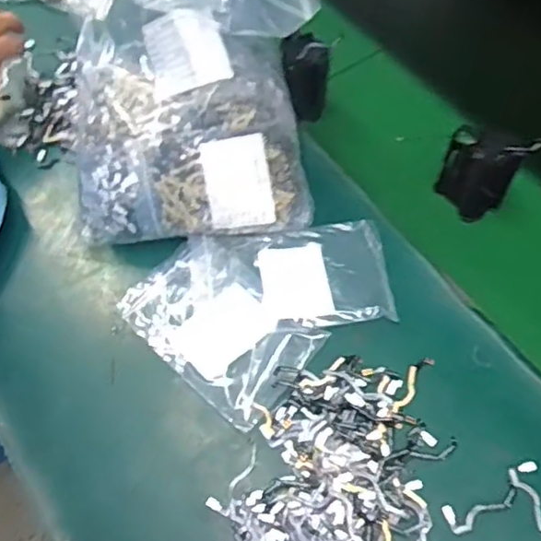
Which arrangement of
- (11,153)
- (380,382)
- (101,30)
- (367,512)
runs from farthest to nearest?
(11,153) > (101,30) > (380,382) > (367,512)

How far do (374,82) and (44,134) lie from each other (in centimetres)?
31.3

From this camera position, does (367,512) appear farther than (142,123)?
No

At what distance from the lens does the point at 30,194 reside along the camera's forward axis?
1.731 feet

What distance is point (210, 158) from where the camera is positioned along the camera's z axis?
0.447 m

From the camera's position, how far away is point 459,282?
464mm

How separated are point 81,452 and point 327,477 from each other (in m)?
0.174

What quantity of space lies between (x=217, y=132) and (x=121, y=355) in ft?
0.596

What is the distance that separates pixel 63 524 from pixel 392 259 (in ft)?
1.009

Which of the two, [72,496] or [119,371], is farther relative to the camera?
[119,371]

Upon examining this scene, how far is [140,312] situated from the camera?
1.519 ft

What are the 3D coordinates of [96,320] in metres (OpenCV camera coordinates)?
(-0.136, 0.039, 0.467)

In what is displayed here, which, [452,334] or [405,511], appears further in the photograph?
[452,334]

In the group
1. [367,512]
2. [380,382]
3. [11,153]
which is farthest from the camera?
[11,153]

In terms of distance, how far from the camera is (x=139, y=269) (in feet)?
1.599

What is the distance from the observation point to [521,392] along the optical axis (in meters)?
0.415

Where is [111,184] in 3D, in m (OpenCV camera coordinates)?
(-0.120, -0.064, 0.460)

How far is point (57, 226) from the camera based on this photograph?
0.513 metres

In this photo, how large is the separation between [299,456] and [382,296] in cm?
13.5

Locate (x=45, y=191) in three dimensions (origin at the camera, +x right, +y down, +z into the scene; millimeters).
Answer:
(-197, -69, 532)

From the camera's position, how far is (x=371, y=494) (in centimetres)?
38.3

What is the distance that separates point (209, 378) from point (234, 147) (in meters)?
0.171

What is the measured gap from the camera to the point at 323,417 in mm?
411
